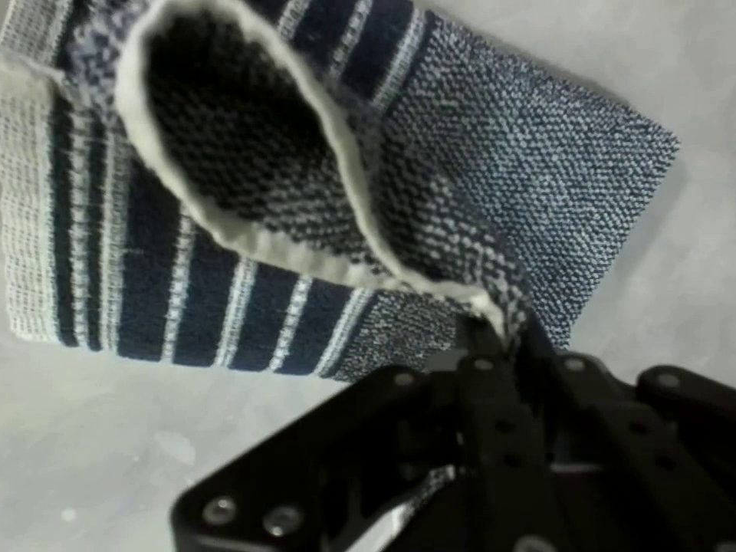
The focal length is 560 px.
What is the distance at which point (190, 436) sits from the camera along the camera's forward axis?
271 millimetres

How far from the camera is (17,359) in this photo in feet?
0.78

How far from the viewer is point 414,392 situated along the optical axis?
0.380 ft

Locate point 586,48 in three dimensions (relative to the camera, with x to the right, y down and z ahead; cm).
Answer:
(10.0, -10.4, 25.3)

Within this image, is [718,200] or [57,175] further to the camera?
[718,200]

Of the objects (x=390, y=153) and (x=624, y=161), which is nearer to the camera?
(x=390, y=153)

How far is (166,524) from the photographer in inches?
3.18

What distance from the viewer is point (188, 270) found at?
201 mm

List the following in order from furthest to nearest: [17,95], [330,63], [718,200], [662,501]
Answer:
[718,200] → [330,63] → [17,95] → [662,501]

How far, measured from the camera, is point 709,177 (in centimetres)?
29.9

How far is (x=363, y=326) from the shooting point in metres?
0.23

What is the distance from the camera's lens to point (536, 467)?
0.283 ft

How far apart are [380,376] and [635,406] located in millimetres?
50

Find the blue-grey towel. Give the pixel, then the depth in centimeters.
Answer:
(566,185), 24.1 centimeters

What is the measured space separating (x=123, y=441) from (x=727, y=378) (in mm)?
363

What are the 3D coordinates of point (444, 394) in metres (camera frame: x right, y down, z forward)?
(0.017, 0.026, 0.124)

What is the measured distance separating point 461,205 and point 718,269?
9.70 inches

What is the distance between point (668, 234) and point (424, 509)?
0.904 ft
